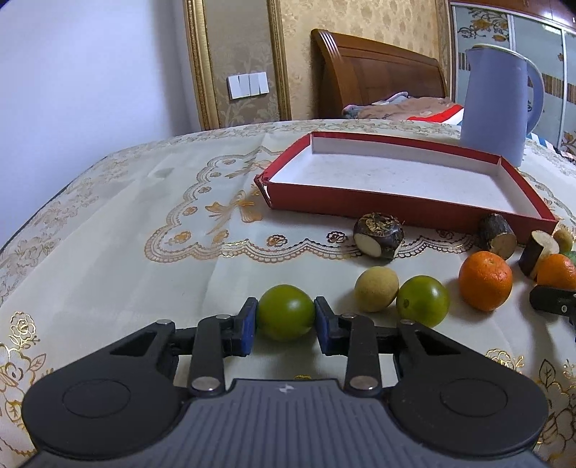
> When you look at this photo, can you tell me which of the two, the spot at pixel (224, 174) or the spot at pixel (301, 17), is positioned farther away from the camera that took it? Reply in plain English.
The spot at pixel (301, 17), by depth.
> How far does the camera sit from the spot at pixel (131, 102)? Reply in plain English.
I'd estimate 71.0 centimeters.
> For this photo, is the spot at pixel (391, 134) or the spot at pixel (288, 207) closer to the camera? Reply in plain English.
The spot at pixel (288, 207).
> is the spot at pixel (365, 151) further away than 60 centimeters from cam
no
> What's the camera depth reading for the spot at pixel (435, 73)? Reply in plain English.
181.5 centimeters from the camera.
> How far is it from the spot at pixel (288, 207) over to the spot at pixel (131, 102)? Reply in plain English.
Roughly 80.6 centimeters in a straight line.
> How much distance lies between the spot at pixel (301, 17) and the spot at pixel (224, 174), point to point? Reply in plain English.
Roughly 109.3 centimeters in a straight line.
